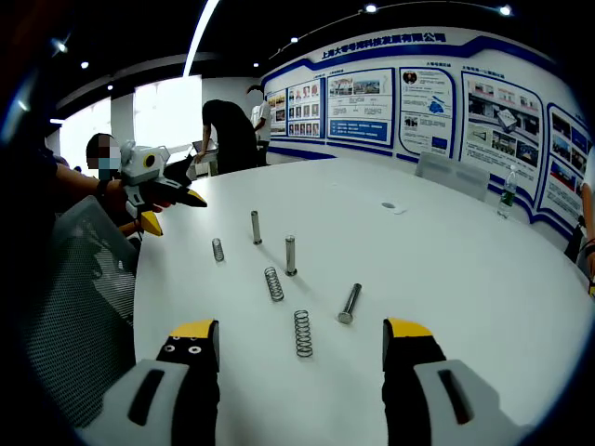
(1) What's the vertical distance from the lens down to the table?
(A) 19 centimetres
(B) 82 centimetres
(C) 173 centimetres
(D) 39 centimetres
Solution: (A) 19 centimetres
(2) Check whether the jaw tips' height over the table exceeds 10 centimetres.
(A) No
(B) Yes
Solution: (A) No
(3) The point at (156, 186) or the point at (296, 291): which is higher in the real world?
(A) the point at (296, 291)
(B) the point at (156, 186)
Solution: (B) the point at (156, 186)
